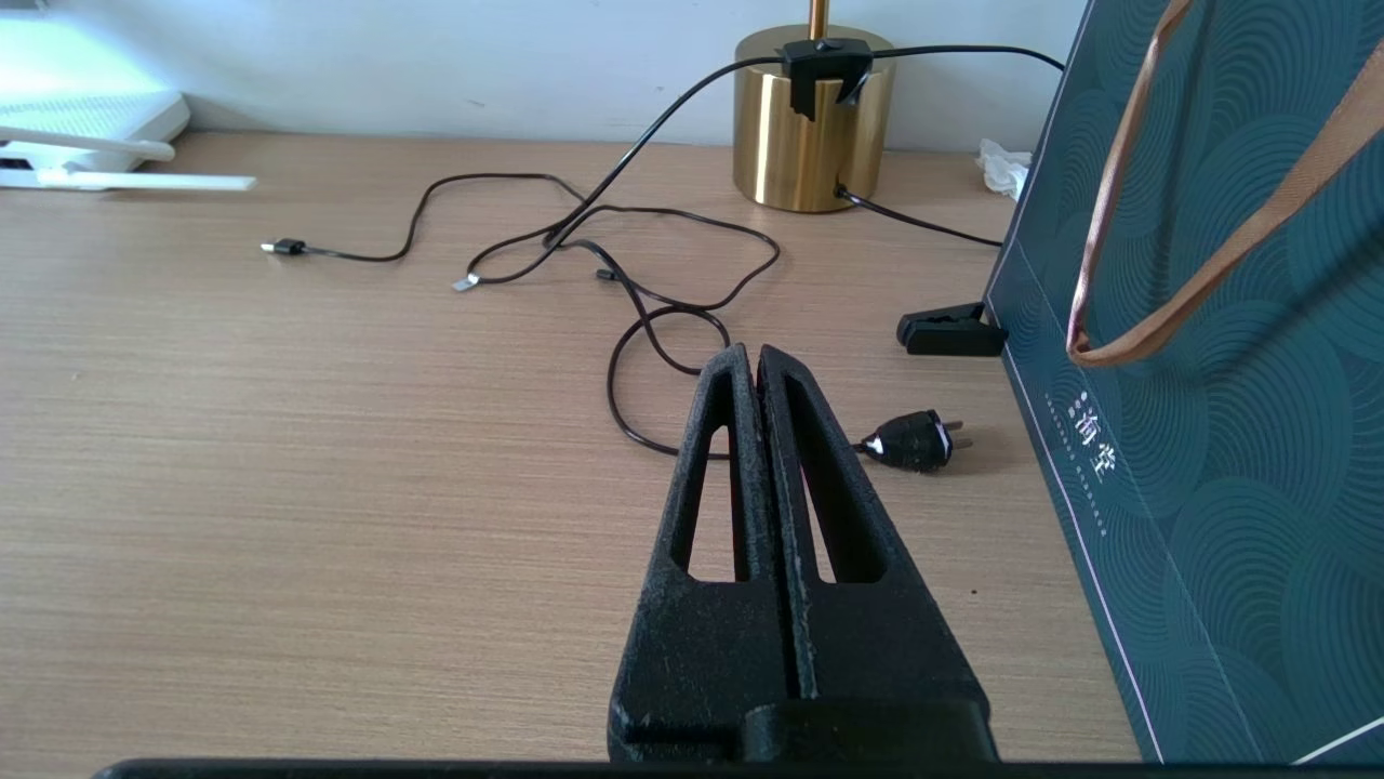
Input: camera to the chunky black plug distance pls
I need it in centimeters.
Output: 36.3
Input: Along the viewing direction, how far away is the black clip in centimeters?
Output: 43.0
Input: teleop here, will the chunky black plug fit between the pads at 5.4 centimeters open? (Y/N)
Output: Y.
